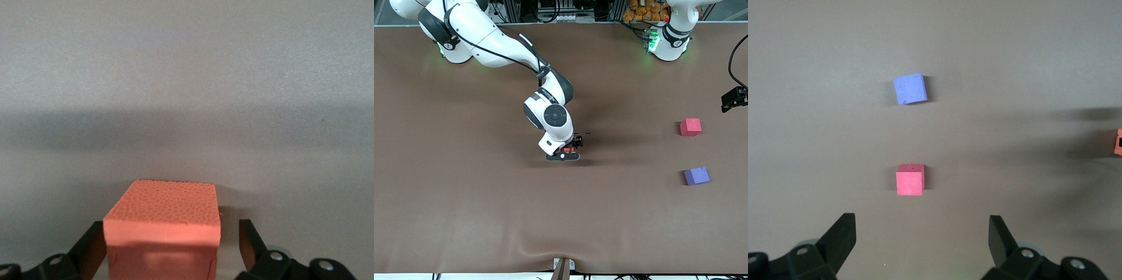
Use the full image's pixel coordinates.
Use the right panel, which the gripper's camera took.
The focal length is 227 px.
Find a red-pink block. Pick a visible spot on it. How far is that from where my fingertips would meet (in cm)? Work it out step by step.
Where the fingertips would meet: at (922, 228), depth ≈ 16.4 cm
Red-pink block: at (910, 179), depth ≈ 53.4 cm
Ahead = object depth - fingertip depth = 53.4 - 16.4 = 37.0 cm
Right of the fingertips ≈ -5.2 cm
Down from the fingertips ≈ 2.5 cm
Distance = √(ahead² + right² + down²) = √(37.0² + (-5.2)² + 2.5²) = 37.4 cm
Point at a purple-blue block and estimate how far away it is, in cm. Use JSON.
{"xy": [910, 88], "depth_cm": 49.1}
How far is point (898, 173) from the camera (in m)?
0.532
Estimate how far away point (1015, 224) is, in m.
0.613
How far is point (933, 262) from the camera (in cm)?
64.6
